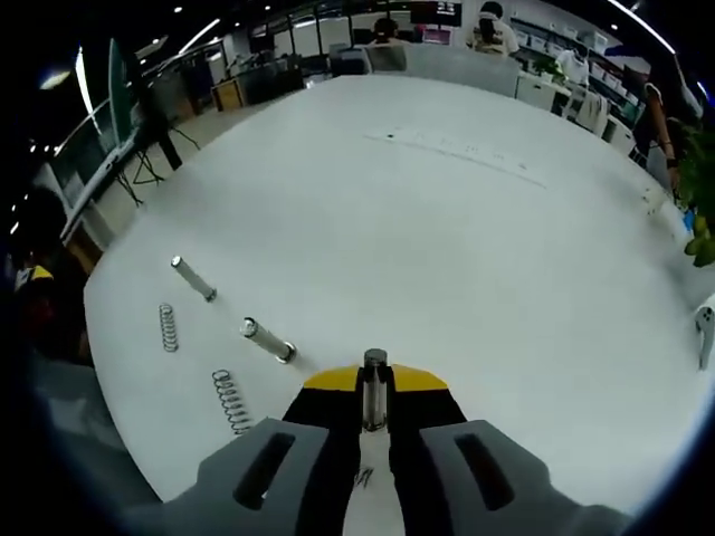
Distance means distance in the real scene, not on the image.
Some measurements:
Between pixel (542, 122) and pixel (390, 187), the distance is 61.3 cm.
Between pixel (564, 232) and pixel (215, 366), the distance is 39.2 cm.
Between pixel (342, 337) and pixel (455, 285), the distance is 10.0 cm.
